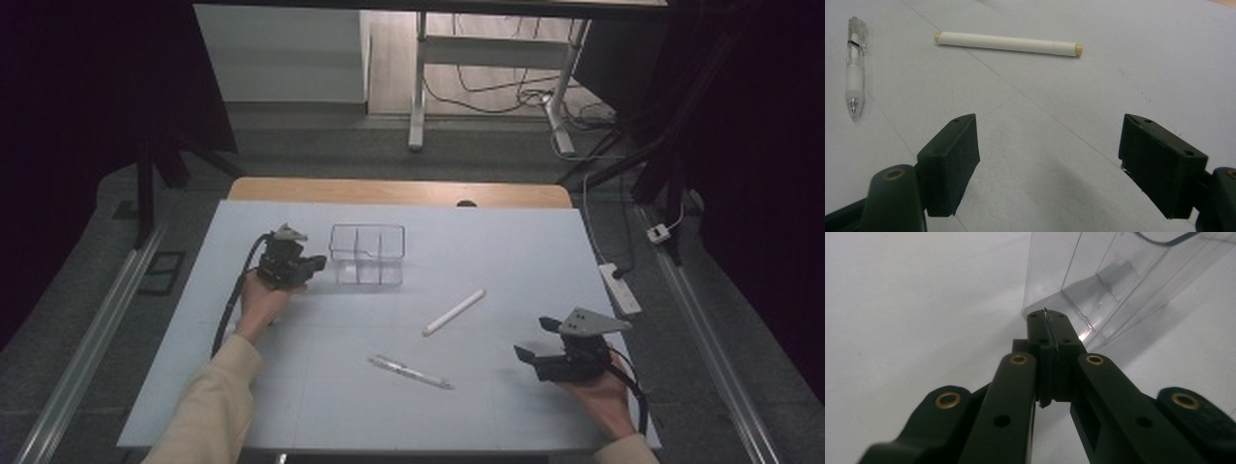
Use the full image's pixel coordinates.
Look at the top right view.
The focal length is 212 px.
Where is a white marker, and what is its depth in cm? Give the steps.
Position in the image: (1007, 44)
Edge pixels: (934, 37), (1082, 50)
Size in the image = √((1082 - 934)² + (50 - 37)²) = 149 px
Physical size ≈ 14.5 cm
Depth = focal length × physical size / size in the image = 212 × 14.5 / 149 = 20.6 cm
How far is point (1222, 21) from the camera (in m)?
0.253
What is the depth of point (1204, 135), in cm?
15.7
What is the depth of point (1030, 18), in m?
0.249
